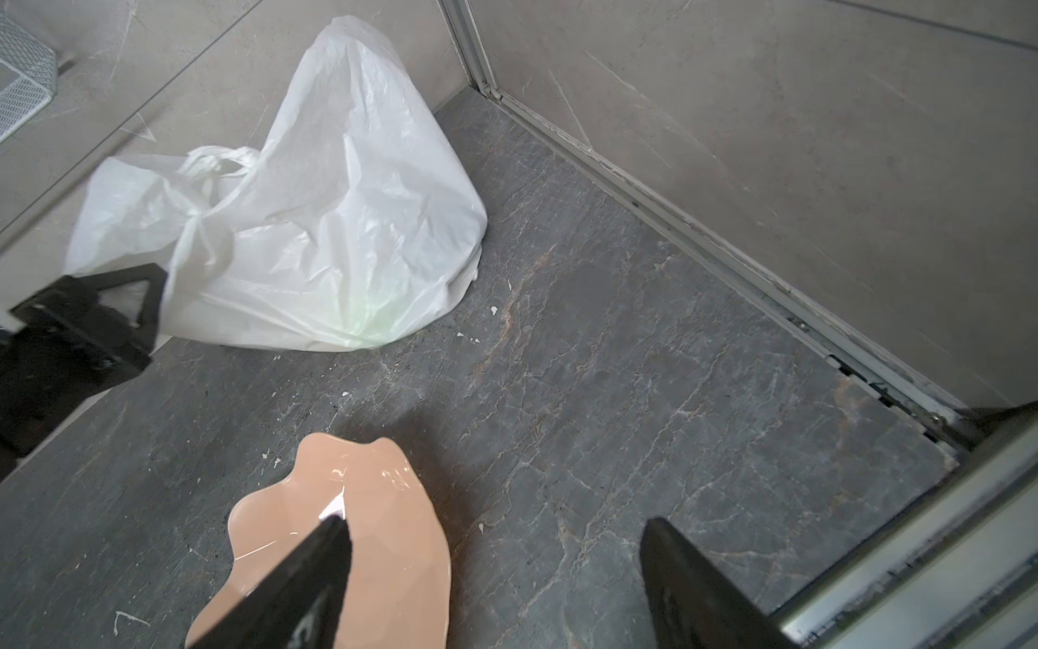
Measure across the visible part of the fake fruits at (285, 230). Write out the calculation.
Real size ≈ 28.0 cm
Edges: (160, 308), (443, 133)
Size in the image = √((443 - 160)² + (308 - 133)²) = 333 px
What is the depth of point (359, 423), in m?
0.424
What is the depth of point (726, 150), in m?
0.326
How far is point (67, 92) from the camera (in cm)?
43.1
